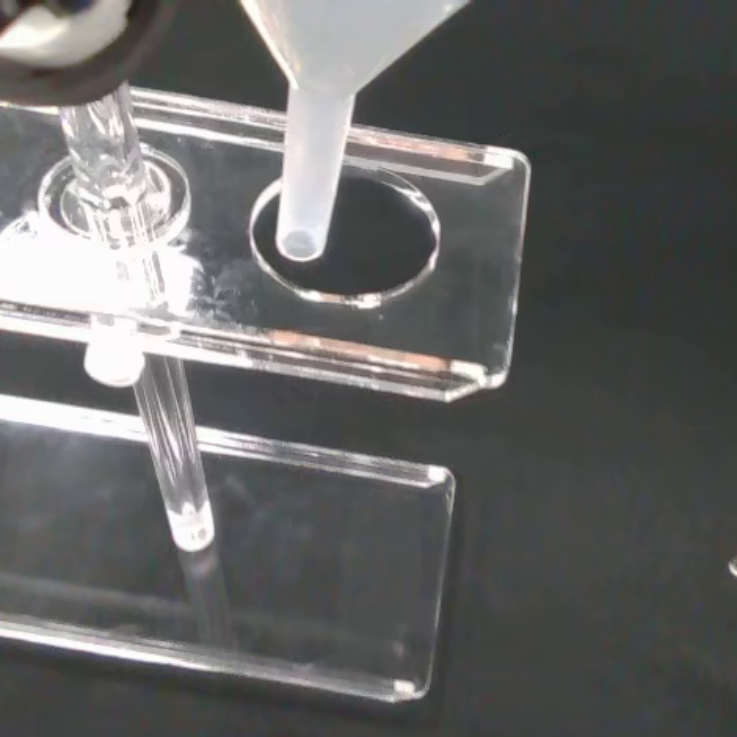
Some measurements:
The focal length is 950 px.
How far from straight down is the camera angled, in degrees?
36
